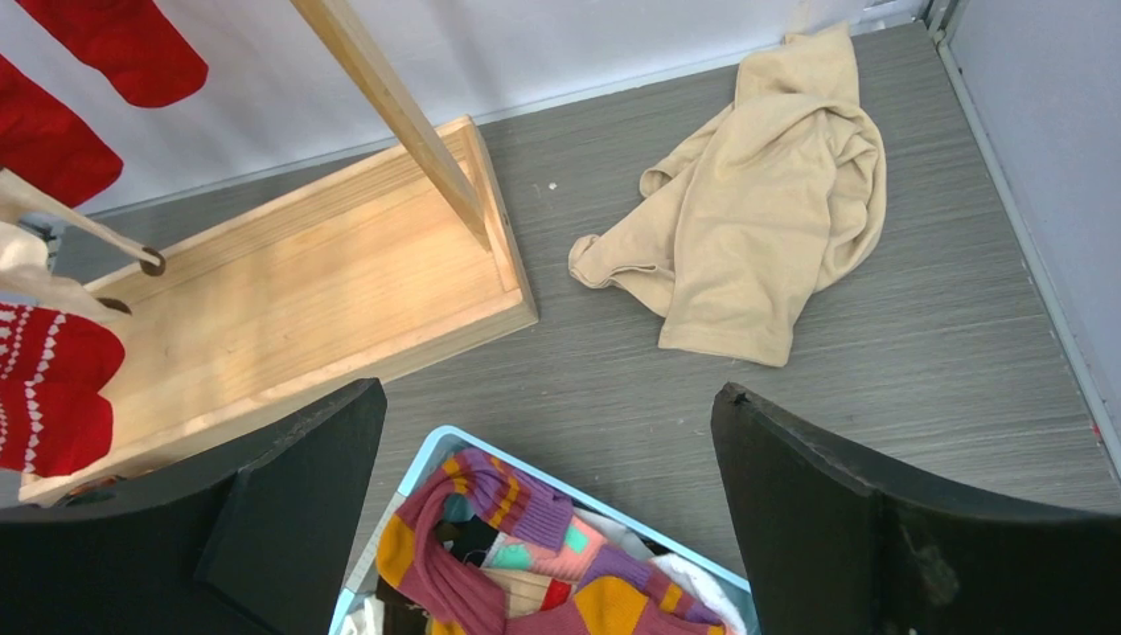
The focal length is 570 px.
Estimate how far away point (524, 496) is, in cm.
46.2
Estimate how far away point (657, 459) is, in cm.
48.8
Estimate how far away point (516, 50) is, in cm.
60.4
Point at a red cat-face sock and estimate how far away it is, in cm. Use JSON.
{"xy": [56, 416], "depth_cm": 45.7}
